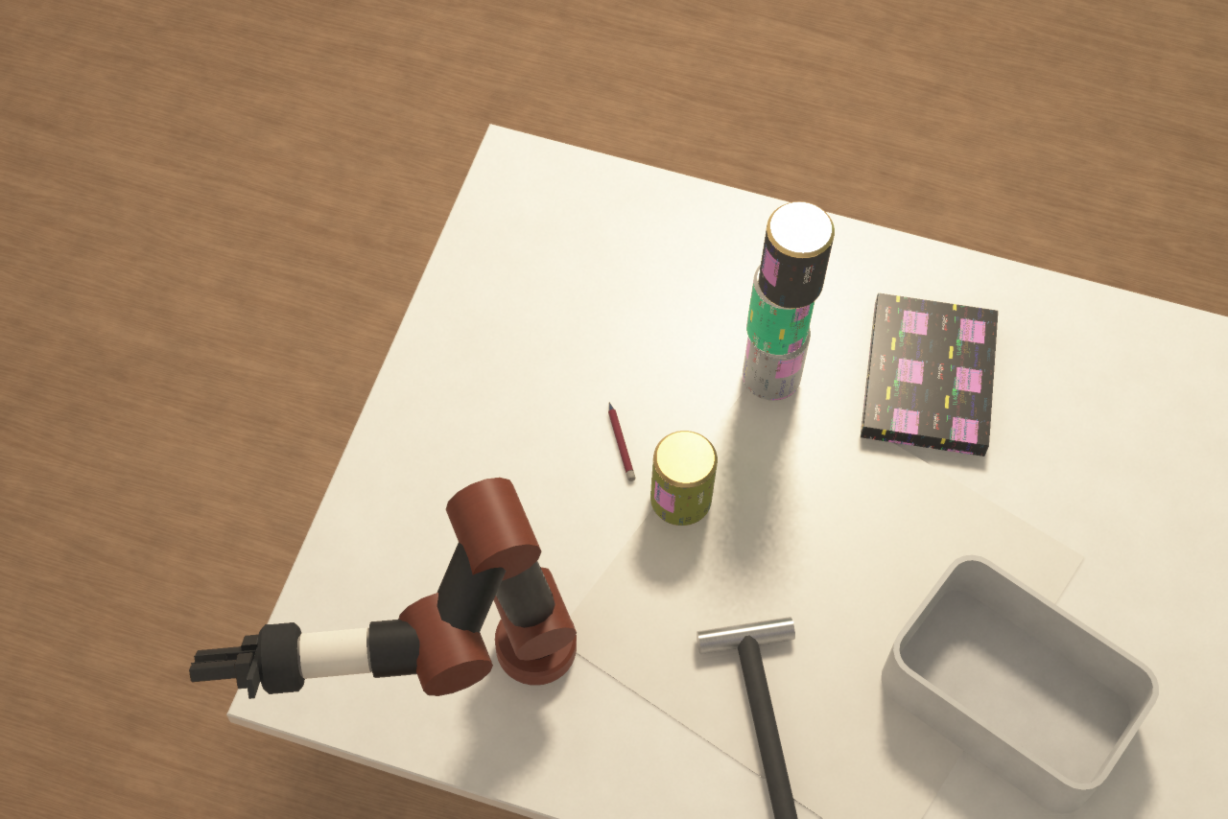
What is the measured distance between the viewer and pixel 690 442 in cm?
197.0

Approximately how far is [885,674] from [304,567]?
68.4cm

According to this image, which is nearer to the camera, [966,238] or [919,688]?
[919,688]

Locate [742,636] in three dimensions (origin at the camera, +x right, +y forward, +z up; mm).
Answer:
(146, 1946, -258)

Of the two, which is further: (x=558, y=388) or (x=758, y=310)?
(x=558, y=388)

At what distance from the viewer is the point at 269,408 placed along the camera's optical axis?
318.6 centimetres

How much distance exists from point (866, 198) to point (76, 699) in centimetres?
177.6

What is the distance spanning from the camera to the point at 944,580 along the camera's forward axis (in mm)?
1912

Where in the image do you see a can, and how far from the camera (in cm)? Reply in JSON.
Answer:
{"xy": [795, 254], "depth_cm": 183.7}

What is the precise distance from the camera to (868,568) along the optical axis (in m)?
2.02

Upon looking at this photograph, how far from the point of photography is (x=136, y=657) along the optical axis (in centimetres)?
294.4

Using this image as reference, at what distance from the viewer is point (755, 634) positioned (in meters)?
1.95

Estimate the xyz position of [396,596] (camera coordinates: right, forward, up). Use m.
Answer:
(-0.253, 1.993, -0.219)

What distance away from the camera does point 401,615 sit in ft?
5.41

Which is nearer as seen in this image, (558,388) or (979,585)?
(979,585)

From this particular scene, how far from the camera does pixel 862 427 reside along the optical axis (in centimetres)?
207.9

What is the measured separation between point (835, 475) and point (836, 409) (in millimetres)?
91

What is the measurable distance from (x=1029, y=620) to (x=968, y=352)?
0.36m
